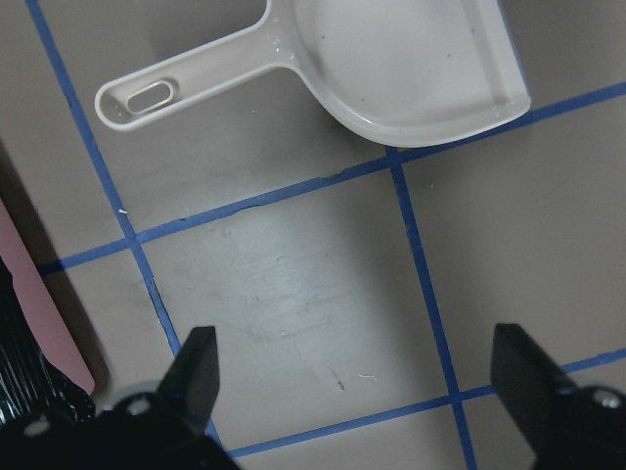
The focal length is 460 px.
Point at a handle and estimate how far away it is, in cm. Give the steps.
Pixel: (147, 95)
Endpoints: (102, 121), (280, 30)
Size in pixels = √((280 - 102)² + (121 - 30)²) = 200 px
True size ≈ 15.3 cm
Depth = focal length · true size / size in pixels = 460 · 15.3 / 200 = 35.2 cm
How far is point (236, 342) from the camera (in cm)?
42.9
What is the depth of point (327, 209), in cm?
39.7
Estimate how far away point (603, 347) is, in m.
0.43
